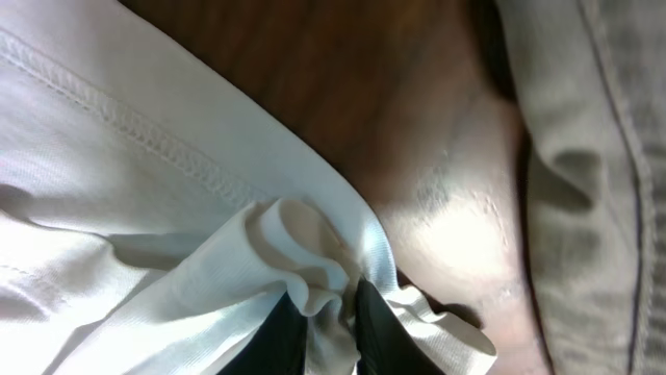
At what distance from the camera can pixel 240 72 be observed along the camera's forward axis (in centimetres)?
7.2

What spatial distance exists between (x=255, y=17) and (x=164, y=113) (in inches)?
1.19

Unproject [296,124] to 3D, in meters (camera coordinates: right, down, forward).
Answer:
(-0.008, -0.014, 0.077)

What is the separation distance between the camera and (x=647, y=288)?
6.6 cm

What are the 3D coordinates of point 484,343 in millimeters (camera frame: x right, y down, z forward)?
(46, 46, 99)

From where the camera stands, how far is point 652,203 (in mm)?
56

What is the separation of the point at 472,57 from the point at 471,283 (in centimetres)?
6.1

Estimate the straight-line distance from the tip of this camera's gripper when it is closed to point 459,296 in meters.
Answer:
0.04

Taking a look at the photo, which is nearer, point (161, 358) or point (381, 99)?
point (381, 99)

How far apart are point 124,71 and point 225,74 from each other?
0.89 inches

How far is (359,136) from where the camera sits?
0.253ft

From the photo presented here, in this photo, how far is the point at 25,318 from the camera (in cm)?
10.5

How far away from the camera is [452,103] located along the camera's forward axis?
73mm

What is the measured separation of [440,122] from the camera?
7.5 cm

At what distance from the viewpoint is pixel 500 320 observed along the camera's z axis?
10.0 centimetres

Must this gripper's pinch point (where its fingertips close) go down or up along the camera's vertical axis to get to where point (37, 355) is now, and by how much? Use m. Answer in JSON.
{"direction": "down", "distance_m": 0.022}

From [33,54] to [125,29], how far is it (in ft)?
0.07

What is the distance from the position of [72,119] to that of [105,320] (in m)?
0.06

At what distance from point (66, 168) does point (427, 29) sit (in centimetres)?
9.0

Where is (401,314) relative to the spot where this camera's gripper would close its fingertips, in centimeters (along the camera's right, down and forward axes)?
(2.0, 0.2, 0.1)

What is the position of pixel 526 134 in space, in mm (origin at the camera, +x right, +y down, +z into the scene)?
(44, -11, 76)

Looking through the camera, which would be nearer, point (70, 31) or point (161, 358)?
point (70, 31)

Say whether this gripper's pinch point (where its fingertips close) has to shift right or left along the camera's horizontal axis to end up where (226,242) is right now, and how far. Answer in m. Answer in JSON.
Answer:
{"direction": "left", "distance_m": 0.025}

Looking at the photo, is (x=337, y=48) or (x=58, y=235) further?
(x=58, y=235)

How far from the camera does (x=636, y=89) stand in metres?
0.05
